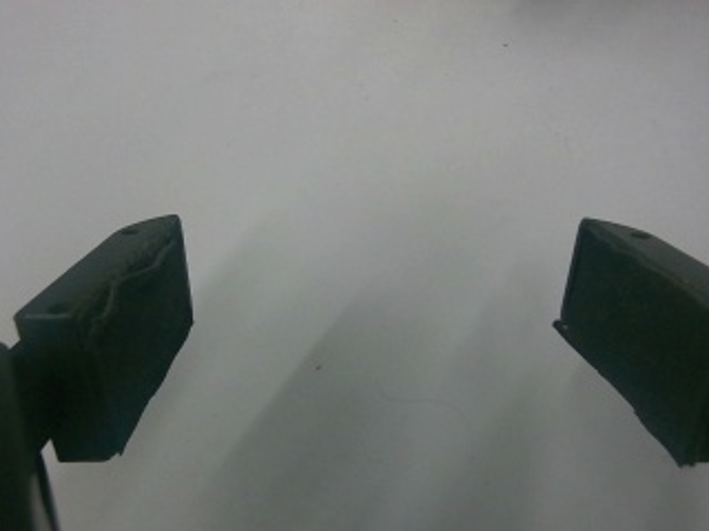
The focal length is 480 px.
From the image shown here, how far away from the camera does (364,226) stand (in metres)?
0.141

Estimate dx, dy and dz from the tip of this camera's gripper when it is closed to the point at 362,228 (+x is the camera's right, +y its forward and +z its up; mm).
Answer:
(-1, 33, 6)

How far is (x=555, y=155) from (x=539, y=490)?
0.093 metres

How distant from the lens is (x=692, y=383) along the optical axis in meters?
0.070

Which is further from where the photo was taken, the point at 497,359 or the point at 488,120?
the point at 488,120

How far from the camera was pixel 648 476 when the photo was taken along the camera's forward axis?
10.1 cm

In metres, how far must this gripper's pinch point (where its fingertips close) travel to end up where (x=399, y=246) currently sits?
0.030

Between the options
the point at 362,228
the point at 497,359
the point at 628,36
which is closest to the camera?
the point at 497,359

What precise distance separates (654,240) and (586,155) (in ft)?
0.217

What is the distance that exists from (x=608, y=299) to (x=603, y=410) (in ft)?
0.121

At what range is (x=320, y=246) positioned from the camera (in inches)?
5.50

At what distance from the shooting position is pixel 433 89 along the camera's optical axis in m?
0.164

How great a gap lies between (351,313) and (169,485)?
0.198 ft

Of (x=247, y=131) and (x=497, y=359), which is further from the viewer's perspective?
(x=247, y=131)

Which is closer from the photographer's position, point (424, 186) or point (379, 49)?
point (424, 186)

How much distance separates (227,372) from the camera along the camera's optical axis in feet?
0.408

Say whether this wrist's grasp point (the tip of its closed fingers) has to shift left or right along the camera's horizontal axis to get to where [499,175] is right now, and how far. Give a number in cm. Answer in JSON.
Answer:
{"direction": "right", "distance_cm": 4.0}

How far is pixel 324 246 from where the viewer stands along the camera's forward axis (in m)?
0.139

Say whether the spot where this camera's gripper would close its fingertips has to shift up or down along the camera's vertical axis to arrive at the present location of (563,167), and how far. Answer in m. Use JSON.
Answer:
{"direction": "up", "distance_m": 0.024}

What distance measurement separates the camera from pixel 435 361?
0.119 m

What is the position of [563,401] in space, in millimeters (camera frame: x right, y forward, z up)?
(48, 111, -31)

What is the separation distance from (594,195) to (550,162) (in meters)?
0.016

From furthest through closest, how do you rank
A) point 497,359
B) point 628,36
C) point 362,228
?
point 628,36 > point 362,228 > point 497,359

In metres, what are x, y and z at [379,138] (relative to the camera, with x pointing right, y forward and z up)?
(0.008, 0.157, 0.041)

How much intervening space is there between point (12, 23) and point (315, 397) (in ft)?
0.774

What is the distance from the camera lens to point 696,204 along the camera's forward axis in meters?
0.130

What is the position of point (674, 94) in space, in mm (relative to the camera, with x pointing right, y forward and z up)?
(99, 150, 53)
